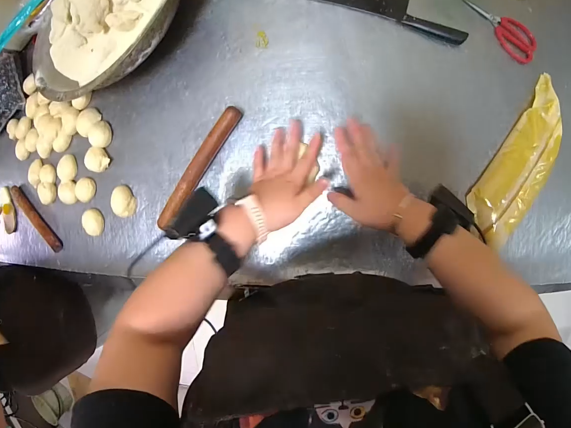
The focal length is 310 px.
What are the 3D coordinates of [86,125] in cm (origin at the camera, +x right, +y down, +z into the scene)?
(-38.8, -18.1, 49.5)

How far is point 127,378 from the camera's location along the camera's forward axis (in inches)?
9.34

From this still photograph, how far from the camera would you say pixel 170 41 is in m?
0.47

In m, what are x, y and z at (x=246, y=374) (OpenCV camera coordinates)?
(-0.029, 0.113, 0.196)

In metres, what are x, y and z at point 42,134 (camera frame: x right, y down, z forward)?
(-0.537, -0.191, 0.507)

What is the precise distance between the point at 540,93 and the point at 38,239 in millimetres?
1137

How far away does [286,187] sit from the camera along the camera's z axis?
39.2 cm

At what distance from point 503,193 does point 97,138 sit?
0.71 metres

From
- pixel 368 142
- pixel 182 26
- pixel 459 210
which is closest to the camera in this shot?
pixel 459 210

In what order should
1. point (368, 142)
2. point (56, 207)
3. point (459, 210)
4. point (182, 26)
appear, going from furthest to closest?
point (56, 207) → point (182, 26) → point (368, 142) → point (459, 210)

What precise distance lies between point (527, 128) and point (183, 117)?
0.58m

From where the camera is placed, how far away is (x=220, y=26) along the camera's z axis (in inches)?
17.85

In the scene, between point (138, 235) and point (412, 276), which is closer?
point (412, 276)

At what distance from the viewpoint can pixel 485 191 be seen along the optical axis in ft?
1.32

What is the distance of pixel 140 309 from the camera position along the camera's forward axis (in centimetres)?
28.5

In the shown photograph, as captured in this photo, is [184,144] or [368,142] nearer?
[368,142]

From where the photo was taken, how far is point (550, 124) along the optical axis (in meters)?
0.36

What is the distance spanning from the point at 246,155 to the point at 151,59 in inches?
10.68

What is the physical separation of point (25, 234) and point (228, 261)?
672 mm

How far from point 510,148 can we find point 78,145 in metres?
0.80

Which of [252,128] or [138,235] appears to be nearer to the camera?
[252,128]

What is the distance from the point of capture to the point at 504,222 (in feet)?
1.30

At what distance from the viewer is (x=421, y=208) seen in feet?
1.15
